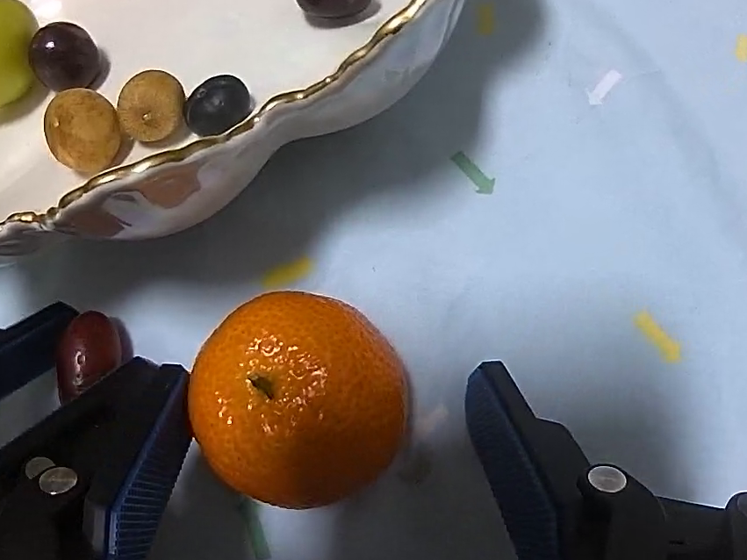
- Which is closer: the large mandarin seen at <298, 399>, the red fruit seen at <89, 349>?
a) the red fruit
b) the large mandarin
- b
